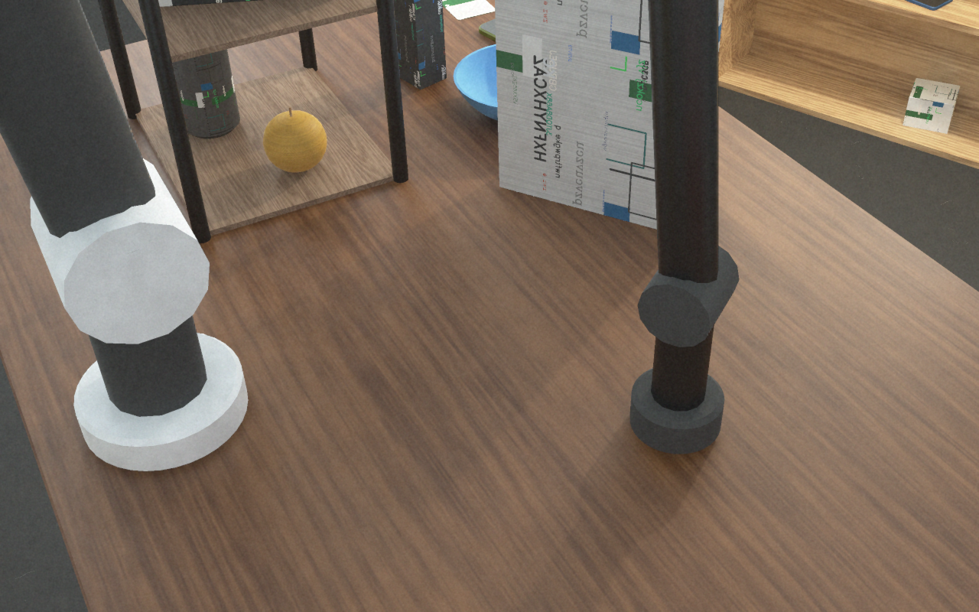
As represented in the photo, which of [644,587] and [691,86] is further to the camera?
[644,587]

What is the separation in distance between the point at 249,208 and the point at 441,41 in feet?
1.040

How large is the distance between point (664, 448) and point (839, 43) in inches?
86.80

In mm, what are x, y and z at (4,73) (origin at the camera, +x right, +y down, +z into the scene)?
(-288, -138, 699)

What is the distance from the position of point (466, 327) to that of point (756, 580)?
1.109 feet

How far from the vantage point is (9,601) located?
5.852 ft

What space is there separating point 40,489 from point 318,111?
1.009 m

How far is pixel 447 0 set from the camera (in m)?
1.506

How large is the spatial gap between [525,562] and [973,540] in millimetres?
317

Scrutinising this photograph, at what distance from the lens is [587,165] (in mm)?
1114

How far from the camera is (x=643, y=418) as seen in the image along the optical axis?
891 mm

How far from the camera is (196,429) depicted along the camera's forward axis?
889 millimetres

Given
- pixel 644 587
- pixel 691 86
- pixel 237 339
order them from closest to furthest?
pixel 691 86 → pixel 644 587 → pixel 237 339

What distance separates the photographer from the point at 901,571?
0.812 m

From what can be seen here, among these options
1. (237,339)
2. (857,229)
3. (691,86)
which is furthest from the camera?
(857,229)

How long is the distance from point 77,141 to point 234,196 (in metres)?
0.432

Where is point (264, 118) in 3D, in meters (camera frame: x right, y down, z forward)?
(-0.246, -0.204, 1.284)

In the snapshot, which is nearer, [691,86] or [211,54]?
[691,86]

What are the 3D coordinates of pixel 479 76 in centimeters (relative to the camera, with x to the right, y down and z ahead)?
(-1.2, -25.6, 131.4)

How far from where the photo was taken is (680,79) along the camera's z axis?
716 millimetres

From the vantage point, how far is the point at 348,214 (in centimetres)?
115.3

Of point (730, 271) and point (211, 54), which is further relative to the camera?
point (211, 54)

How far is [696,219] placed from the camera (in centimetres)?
77.7
